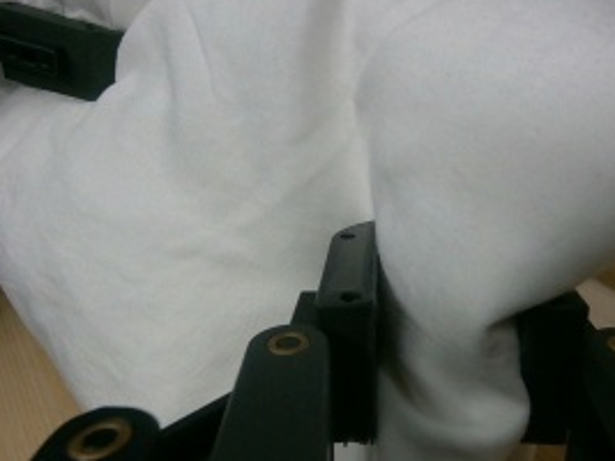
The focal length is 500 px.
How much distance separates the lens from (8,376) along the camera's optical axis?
243 mm

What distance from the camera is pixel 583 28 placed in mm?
71

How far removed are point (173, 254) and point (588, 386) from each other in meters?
0.101

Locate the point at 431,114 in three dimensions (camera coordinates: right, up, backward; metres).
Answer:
(0.022, 0.020, -0.085)

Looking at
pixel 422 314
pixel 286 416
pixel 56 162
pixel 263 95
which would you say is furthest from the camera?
pixel 56 162

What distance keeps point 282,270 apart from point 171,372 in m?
0.034

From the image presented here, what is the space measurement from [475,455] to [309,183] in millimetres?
66

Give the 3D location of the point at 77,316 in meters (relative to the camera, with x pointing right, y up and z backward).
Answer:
(-0.061, -0.023, -0.144)

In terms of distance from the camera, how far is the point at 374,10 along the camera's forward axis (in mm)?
98

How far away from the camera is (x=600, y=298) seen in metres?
0.149

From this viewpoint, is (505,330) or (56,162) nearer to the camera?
(505,330)

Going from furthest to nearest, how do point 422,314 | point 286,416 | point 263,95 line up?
point 263,95
point 422,314
point 286,416

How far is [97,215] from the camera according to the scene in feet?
0.489

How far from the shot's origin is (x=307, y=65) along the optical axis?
0.112 metres

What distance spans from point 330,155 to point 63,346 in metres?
0.097

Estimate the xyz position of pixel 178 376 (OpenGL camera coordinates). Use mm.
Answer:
(-28, -33, -116)

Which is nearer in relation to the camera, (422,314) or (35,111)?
(422,314)

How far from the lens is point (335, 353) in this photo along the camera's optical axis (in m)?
0.076

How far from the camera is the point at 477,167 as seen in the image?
0.078 meters

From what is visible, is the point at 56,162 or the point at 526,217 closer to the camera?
the point at 526,217

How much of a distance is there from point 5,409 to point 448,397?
21.8 centimetres

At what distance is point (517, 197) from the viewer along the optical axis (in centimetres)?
7.4
